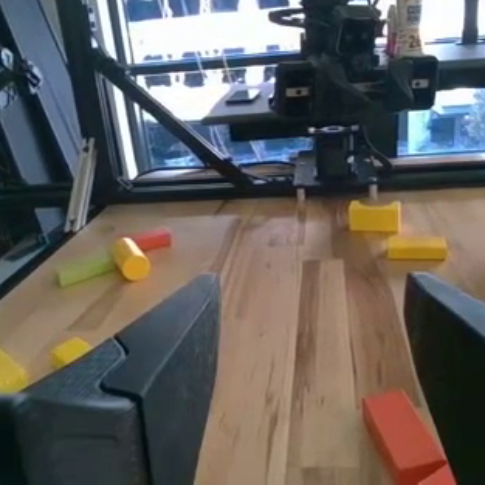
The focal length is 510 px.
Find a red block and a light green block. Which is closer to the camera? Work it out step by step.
Red block: at (411, 453), depth ≈ 28.2 cm
Light green block: at (92, 267), depth ≈ 56.1 cm
Comparison: 28.2 < 56.1
Closer to the camera: red block
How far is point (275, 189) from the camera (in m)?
0.76
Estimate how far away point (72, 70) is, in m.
0.74
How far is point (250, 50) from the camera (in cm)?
355.8
